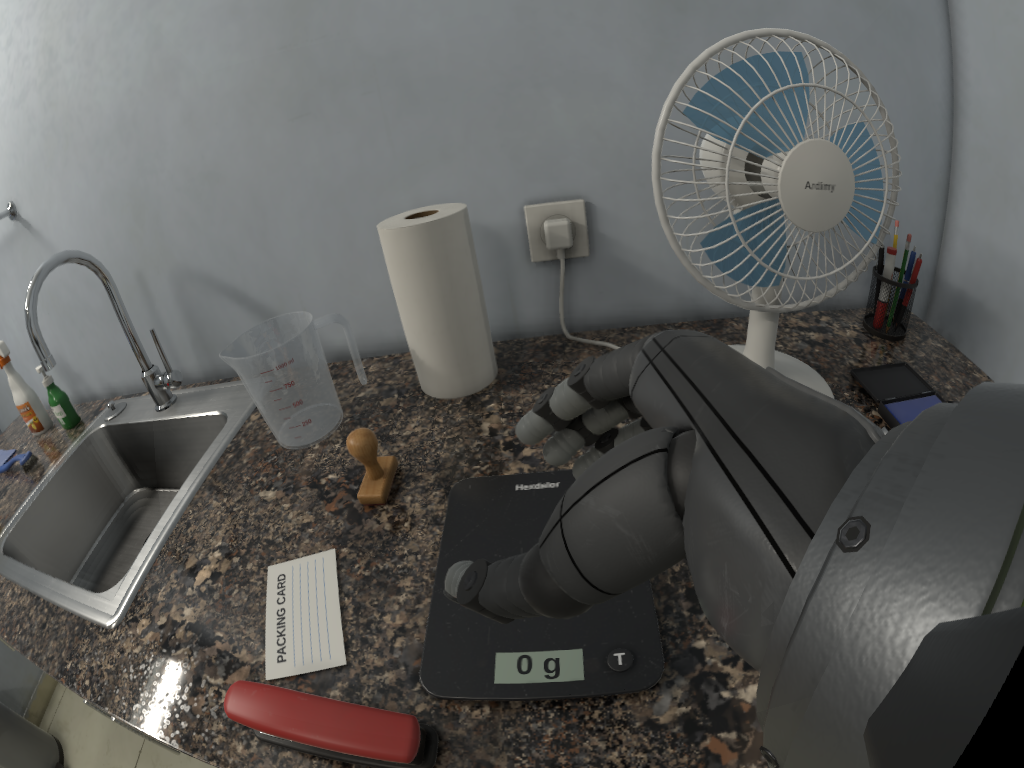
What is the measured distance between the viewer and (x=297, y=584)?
365 millimetres

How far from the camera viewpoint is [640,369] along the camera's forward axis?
105mm

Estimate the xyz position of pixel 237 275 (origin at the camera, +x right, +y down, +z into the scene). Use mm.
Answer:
(-463, -183, 662)

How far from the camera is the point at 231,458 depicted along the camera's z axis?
1.794 ft

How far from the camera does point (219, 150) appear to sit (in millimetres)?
543

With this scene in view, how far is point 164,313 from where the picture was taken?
0.701 meters

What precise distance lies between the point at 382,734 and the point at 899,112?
98.2cm

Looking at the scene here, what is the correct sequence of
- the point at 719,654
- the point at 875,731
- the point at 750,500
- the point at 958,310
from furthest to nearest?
the point at 958,310, the point at 719,654, the point at 750,500, the point at 875,731

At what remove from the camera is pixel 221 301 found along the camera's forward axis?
27.09 inches

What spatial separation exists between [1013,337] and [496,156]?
2.865 ft

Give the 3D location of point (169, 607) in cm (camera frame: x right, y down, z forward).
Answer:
(-35.5, 23.2, 34.1)

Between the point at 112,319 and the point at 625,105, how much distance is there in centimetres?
104.5

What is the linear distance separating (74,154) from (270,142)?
491mm

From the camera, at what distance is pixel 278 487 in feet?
1.597

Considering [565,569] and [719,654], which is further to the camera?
[719,654]

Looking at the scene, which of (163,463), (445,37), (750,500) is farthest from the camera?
(163,463)

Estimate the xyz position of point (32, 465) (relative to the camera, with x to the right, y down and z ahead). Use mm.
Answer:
(-1040, 177, 588)

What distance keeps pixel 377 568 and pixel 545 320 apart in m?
0.449

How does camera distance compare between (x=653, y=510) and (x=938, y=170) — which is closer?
(x=653, y=510)

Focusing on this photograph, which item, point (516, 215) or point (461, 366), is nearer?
point (461, 366)

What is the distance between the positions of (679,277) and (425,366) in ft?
1.297

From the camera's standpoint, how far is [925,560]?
0.081 ft

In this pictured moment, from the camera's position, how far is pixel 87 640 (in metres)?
0.292
